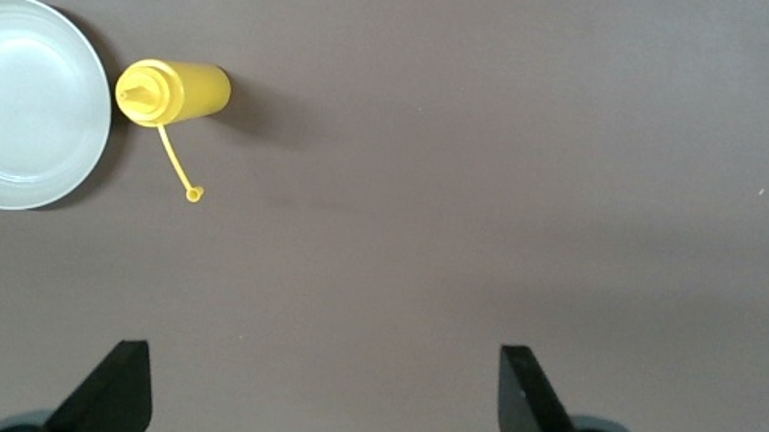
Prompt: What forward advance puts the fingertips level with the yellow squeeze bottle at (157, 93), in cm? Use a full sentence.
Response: Depth-wise, along the approach, the yellow squeeze bottle at (157, 93) lies in front of the fingers by 27.5 cm.

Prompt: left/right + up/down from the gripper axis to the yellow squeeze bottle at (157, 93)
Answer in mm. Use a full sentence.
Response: Aligning the claw with the yellow squeeze bottle at (157, 93) in the gripper's own frame takes 138 mm left and 63 mm up.

